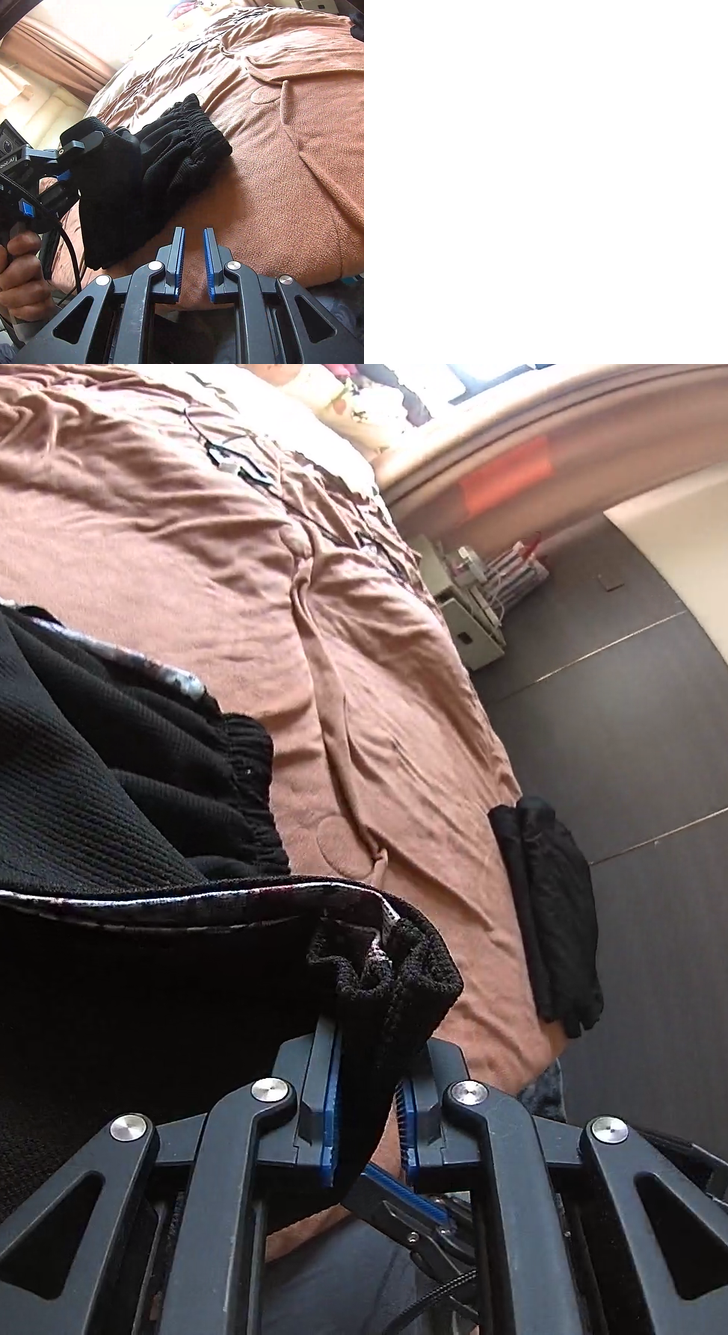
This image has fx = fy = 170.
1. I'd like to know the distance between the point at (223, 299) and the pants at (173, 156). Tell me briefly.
Somewhere around 0.166 m.
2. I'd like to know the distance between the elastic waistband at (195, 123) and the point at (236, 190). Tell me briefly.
Somewhere around 0.109 m.
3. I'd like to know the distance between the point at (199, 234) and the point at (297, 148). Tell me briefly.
Somewhere around 0.147 m.
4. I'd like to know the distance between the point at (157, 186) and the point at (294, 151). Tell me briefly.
Somewhere around 0.161 m.
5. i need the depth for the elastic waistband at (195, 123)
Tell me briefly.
That's 0.232 m.
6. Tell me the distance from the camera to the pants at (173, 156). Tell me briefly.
Estimated at 0.205 m.
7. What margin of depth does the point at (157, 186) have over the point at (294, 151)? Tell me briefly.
Roughly 0.043 m farther from the camera.
